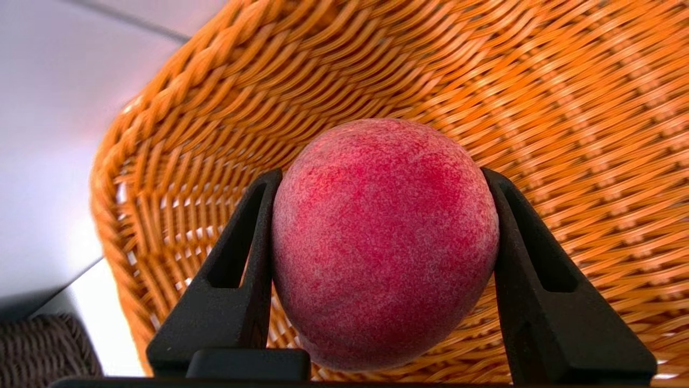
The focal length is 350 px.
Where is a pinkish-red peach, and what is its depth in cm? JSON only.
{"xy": [386, 216], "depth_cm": 8.1}
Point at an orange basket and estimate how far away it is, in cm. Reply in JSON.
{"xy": [549, 81], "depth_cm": 13.6}
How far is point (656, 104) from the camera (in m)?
0.123
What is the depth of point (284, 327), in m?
0.179
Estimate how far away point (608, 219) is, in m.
0.133
